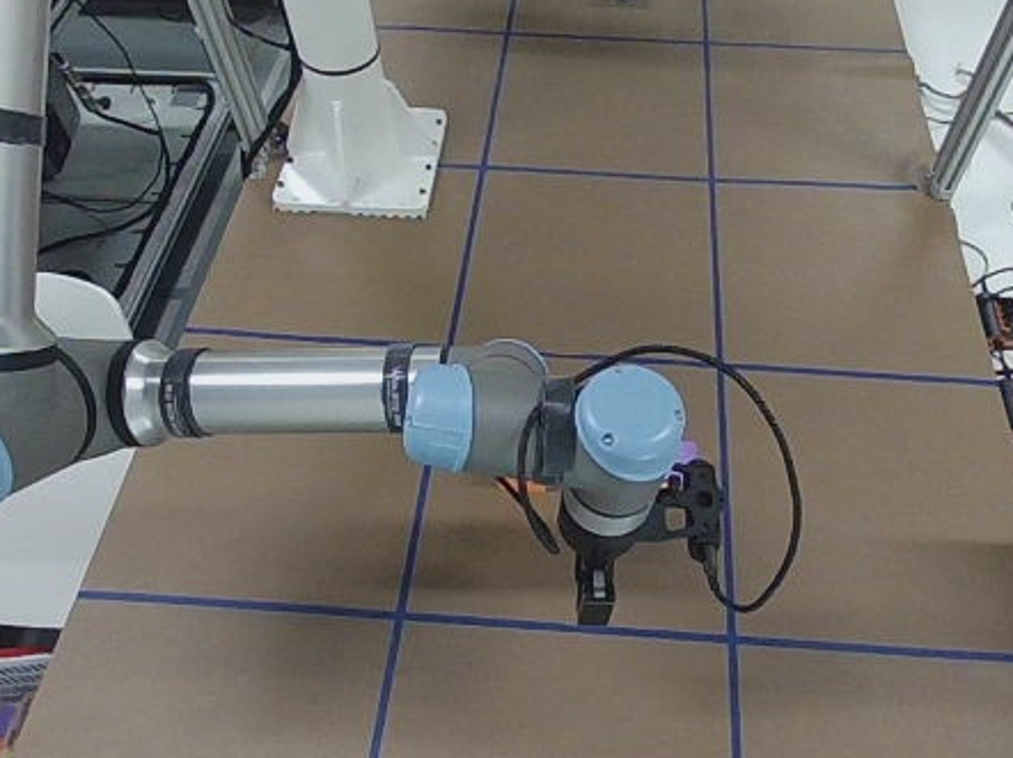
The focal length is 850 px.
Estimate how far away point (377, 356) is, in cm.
72.4
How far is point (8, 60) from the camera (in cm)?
55.5
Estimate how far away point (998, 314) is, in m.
1.371
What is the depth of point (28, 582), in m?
1.449
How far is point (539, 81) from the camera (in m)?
1.625
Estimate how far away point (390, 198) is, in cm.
141.2
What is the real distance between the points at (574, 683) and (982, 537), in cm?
55.4
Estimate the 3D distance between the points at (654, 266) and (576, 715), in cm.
69.5
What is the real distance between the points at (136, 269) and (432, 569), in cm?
168.0
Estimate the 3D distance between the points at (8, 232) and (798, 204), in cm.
117.4
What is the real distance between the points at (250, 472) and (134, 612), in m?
0.216
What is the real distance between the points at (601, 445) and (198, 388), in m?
0.367
